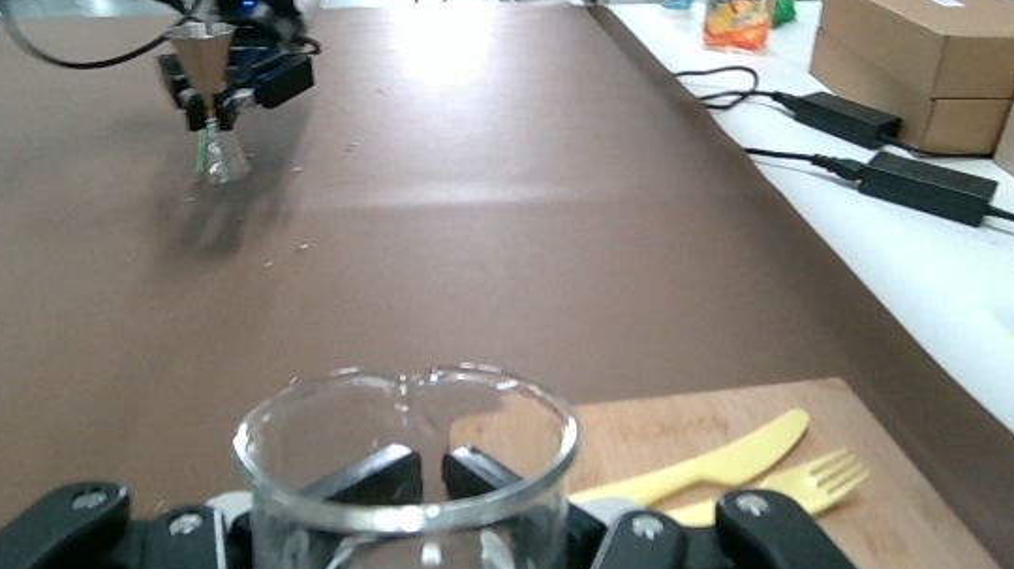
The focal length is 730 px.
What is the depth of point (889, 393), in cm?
45.5
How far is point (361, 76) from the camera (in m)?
1.006
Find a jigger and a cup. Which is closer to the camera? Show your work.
Jigger: at (203, 44), depth ≈ 63.8 cm
Cup: at (382, 532), depth ≈ 10.7 cm
Depths: 10.7 < 63.8
Closer: cup
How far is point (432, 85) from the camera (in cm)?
97.4
